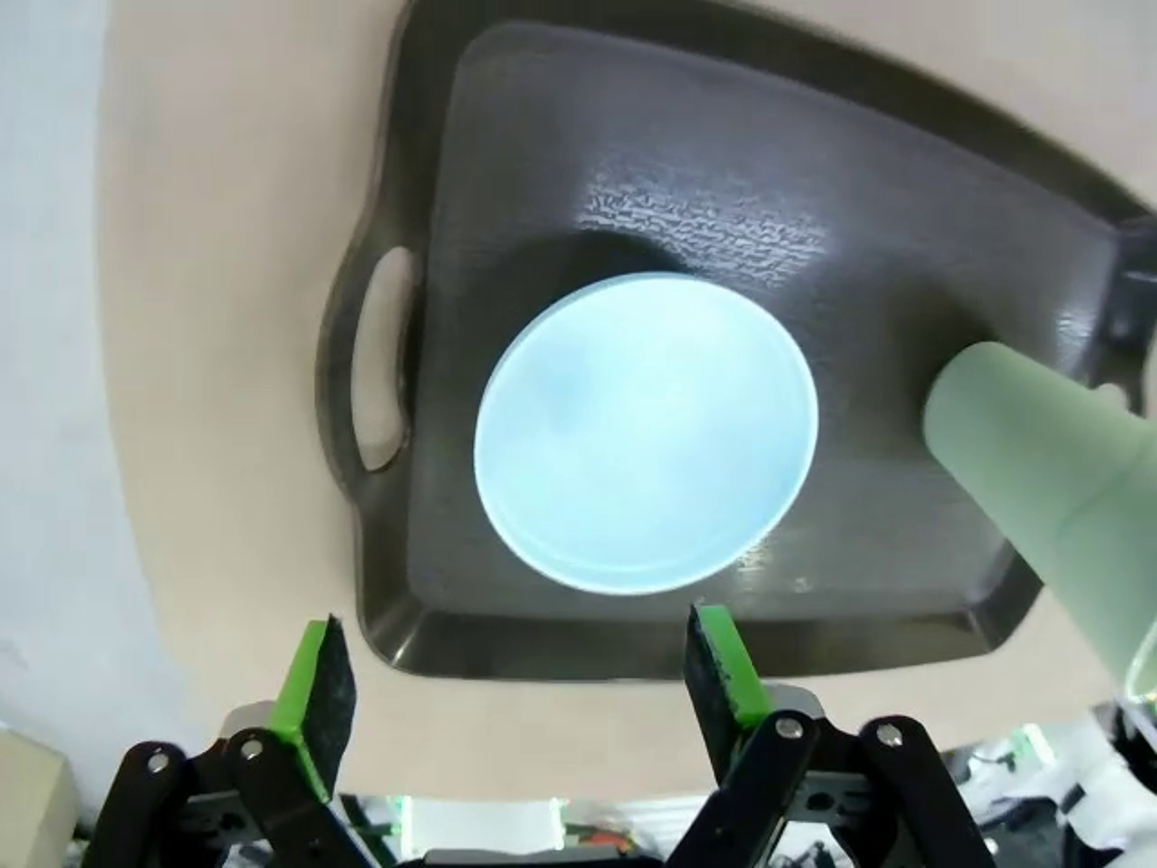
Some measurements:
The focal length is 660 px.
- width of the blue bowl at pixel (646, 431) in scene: 11.4 cm
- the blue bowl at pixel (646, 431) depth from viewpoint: 25.3 cm
